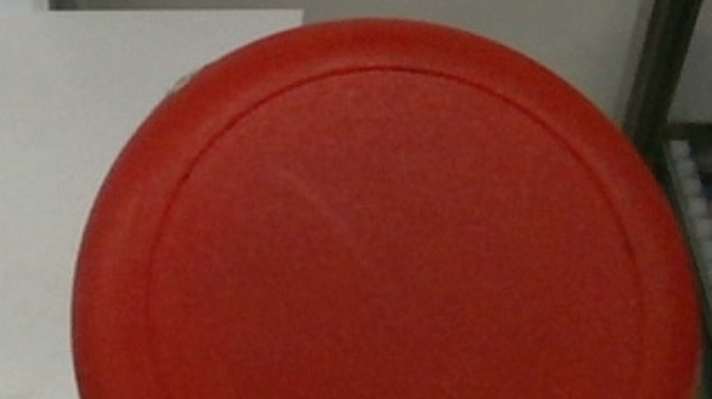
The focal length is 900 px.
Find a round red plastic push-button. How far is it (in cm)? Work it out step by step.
Location: (387, 308)
Opposite edges: (74, 334), (697, 334)
Size in the image = 697 - 74 = 623 px
Actual size ≈ 4.4 cm
Depth = focal length · actual size / size in the image = 900 · 4.4 / 623 = 6.4 cm
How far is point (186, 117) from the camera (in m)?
0.066
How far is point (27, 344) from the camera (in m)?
0.525
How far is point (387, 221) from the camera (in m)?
0.064
